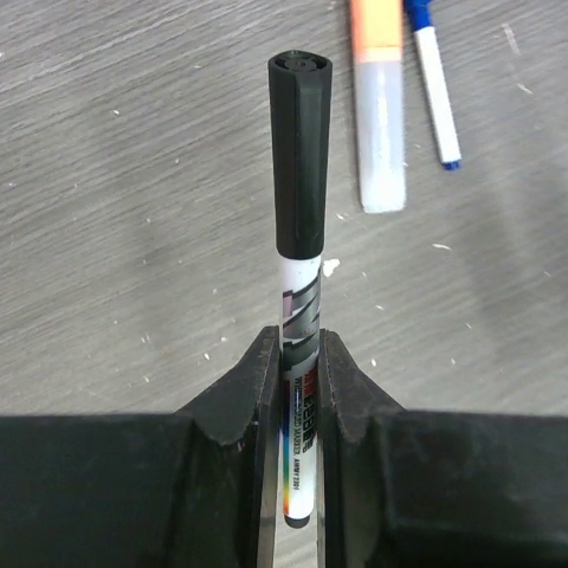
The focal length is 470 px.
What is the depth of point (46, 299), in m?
0.233
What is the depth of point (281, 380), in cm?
11.8
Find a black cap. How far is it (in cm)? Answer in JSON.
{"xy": [299, 76], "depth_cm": 8.5}
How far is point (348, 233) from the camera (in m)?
0.251
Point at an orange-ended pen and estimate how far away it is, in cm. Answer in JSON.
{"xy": [385, 118], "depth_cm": 22.5}
